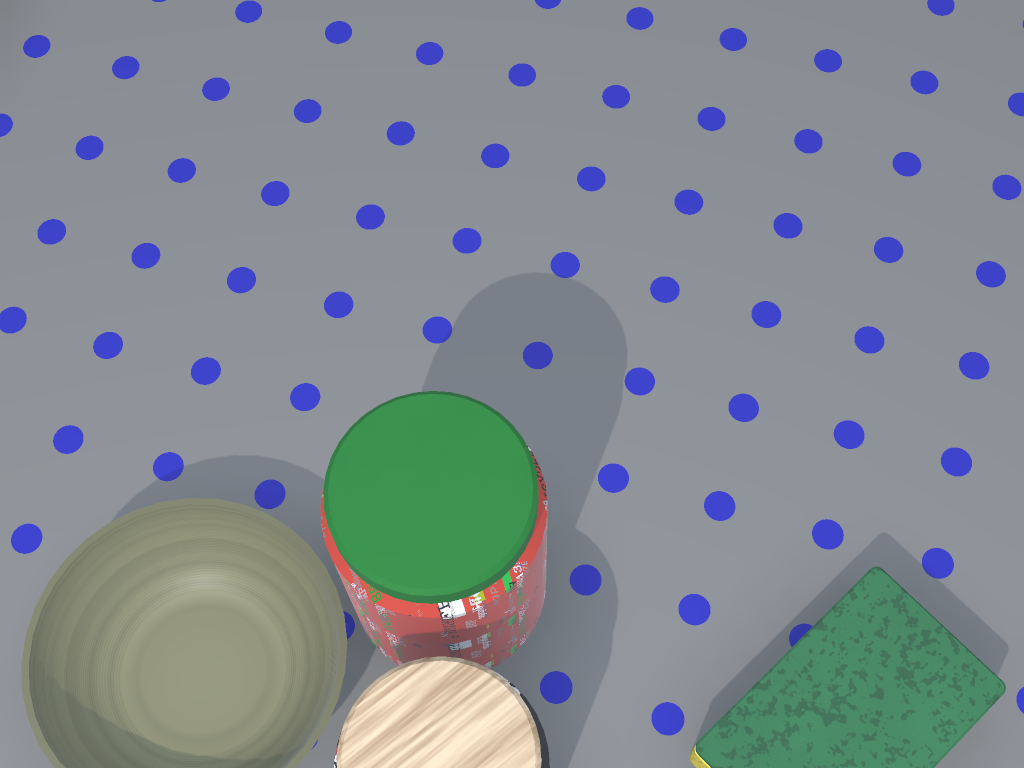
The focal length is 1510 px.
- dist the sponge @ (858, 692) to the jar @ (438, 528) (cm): 20.0
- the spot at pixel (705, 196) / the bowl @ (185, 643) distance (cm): 32.6
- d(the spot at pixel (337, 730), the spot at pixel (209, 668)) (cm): 6.2
